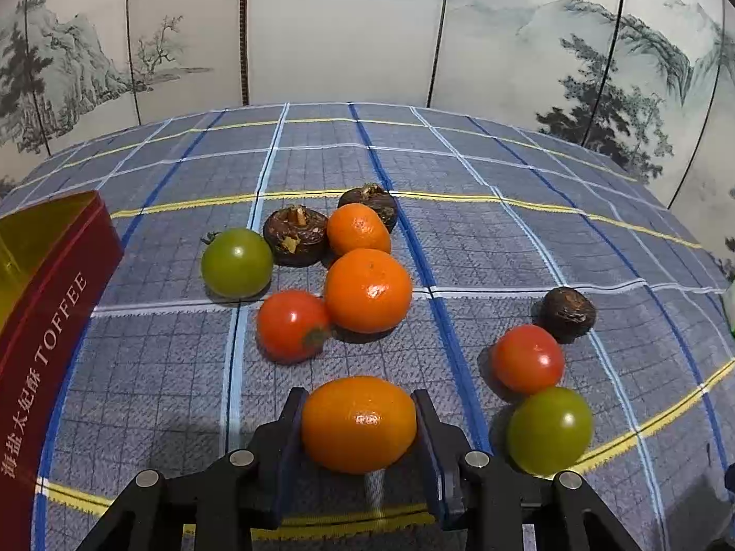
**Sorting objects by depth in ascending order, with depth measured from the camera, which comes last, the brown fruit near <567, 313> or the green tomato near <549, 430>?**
the brown fruit

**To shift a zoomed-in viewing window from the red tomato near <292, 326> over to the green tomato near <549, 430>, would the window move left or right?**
right

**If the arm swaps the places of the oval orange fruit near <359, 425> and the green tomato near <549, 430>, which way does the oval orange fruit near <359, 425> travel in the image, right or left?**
right

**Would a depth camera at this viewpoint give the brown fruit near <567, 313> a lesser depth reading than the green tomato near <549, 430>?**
no

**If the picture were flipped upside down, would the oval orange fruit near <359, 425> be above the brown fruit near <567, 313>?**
yes

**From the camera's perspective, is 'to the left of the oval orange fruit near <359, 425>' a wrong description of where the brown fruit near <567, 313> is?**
yes

